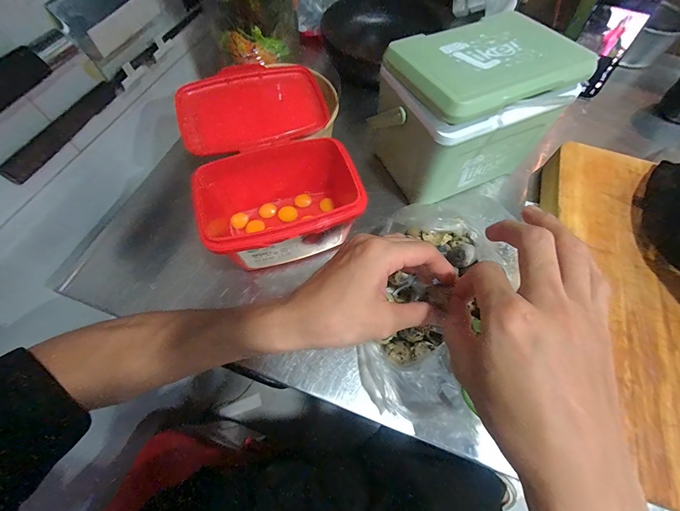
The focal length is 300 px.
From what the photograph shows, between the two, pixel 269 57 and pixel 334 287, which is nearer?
pixel 334 287

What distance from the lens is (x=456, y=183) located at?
0.369 metres

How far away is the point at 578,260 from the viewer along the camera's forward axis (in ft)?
0.616

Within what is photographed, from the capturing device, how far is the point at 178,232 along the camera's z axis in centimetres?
47.7

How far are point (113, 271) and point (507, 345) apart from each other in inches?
19.18

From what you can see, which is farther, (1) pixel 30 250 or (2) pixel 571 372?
(1) pixel 30 250

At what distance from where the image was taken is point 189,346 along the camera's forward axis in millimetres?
247

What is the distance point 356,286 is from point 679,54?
741 mm

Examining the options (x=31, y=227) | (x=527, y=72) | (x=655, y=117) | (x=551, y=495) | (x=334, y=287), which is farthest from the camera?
(x=655, y=117)

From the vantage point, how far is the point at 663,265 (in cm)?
32.2

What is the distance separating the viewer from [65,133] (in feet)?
1.048

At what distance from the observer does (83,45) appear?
29.7 cm

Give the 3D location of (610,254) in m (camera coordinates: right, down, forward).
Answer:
(0.290, -0.001, 0.324)

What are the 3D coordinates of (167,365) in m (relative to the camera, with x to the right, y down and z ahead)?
(-0.147, 0.094, 0.258)

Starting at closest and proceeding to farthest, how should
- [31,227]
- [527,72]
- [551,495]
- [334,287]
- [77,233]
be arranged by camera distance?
[551,495] → [334,287] → [527,72] → [31,227] → [77,233]

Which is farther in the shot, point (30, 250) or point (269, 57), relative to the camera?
point (269, 57)

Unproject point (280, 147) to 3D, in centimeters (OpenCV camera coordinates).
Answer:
(-6.4, -11.6, 32.6)

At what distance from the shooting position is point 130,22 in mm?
329

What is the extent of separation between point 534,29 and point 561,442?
383 mm

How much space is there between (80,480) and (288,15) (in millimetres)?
831

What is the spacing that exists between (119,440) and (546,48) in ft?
2.963

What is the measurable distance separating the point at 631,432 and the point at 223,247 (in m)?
0.375

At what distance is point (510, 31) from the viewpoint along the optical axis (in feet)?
1.052
